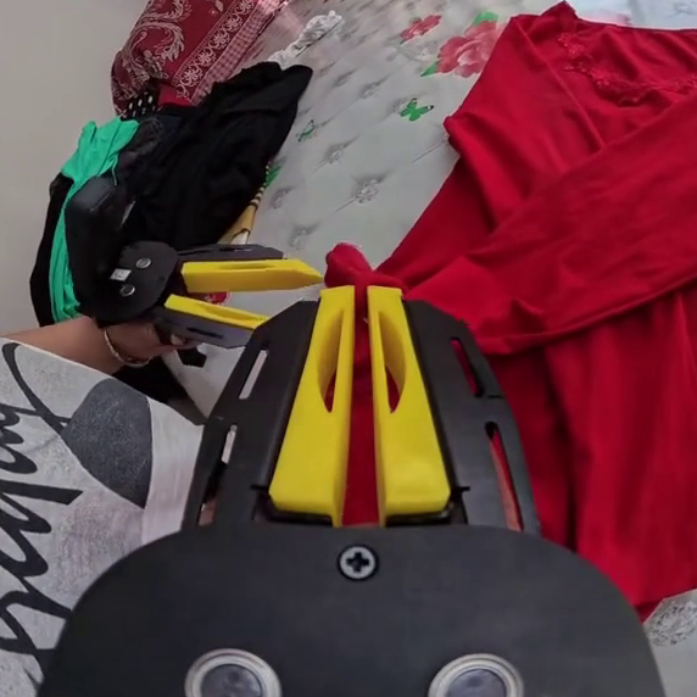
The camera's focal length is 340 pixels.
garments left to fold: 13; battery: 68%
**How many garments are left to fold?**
13 garments

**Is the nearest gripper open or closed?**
The nearest gripper is mostly closed, with a narrow gap between its fingers.

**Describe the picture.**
A person uses two black and yellow hand-held grippers over a bed, with a red long-sleeved top laid out and a pile of other clothes to the left.

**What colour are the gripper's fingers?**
The gripper's fingers are yellow.

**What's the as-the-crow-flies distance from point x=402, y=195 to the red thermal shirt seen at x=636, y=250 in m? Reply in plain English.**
Around 0.296 metres.

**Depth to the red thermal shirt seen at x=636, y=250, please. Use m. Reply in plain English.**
Close to 0.224 metres.

